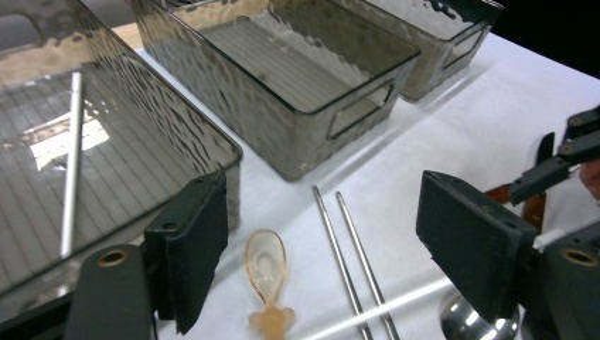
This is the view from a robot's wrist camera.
the small amber spoon observed depth - 21.0 cm.
